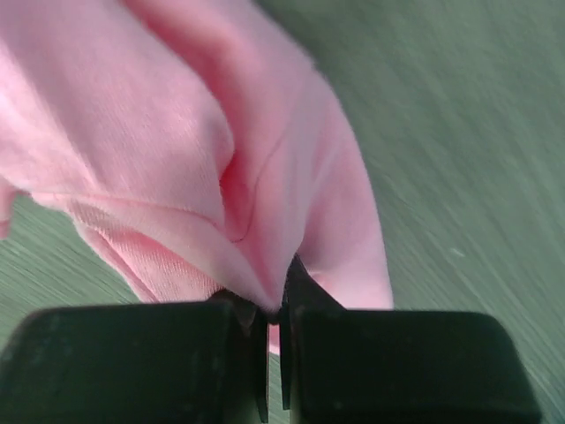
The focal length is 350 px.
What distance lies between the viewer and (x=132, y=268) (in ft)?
0.443

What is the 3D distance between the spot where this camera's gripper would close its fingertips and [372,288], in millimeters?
51

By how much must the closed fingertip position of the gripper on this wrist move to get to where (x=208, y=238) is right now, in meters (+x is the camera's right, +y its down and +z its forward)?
(-0.022, -0.009, -0.035)

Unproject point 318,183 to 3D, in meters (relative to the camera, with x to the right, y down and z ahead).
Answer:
(0.013, -0.011, 0.132)

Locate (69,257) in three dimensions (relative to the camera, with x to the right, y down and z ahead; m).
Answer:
(-0.102, 0.022, 0.164)

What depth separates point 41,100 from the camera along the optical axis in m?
0.108

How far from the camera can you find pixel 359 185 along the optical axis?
14.2 centimetres

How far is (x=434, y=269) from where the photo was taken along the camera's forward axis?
17.4 cm

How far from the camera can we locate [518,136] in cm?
14.1

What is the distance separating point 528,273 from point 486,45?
11.9 cm

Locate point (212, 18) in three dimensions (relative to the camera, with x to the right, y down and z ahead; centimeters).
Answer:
(-2.3, -6.2, 11.0)

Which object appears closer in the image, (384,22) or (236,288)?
(236,288)

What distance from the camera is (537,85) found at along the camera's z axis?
0.132 meters

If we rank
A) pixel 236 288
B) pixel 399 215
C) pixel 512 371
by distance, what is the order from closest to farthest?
pixel 512 371 < pixel 236 288 < pixel 399 215

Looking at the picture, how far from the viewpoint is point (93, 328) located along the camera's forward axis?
1.33 inches

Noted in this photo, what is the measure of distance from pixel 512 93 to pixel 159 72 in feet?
0.430

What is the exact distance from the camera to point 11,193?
14.2cm

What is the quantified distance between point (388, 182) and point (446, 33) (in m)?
0.059

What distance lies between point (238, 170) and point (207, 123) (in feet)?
0.064

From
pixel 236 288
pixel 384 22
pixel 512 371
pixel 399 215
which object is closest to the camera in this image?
pixel 512 371

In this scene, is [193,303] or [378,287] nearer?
[193,303]

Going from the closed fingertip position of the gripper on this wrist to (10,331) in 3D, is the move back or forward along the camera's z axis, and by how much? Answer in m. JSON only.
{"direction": "forward", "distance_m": 0.037}

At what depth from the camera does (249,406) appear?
6.7cm

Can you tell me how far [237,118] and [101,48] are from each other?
48mm

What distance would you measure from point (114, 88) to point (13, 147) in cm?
4.3

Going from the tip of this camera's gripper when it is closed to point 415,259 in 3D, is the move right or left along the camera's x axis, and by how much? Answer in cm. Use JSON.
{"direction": "right", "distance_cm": 6.8}

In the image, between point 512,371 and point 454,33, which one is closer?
point 512,371
